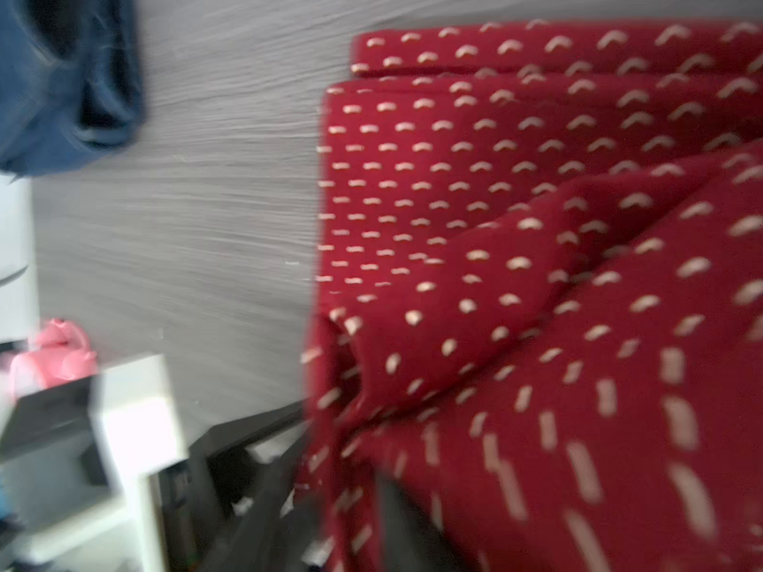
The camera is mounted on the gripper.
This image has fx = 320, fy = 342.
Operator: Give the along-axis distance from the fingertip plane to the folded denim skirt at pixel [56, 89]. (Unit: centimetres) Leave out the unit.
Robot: 21.1
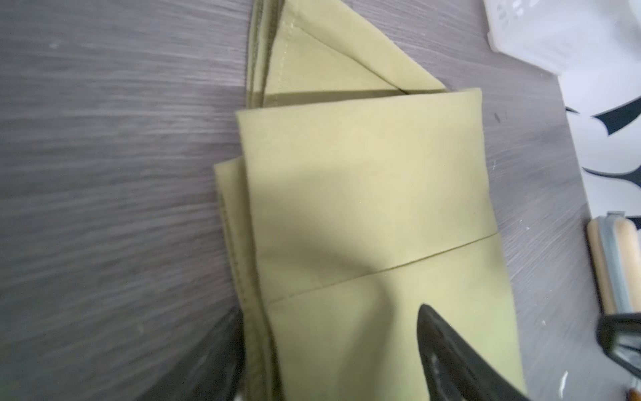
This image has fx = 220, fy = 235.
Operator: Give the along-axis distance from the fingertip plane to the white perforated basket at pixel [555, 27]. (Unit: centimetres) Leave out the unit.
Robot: 20.5
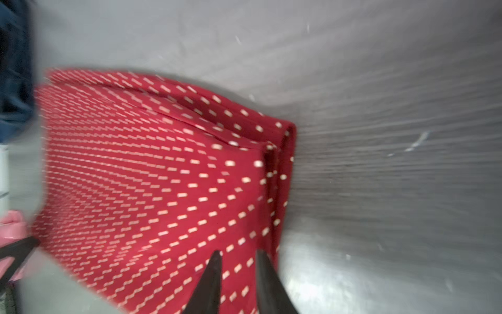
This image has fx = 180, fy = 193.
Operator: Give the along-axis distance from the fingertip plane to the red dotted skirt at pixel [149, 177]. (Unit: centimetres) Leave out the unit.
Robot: 8.8
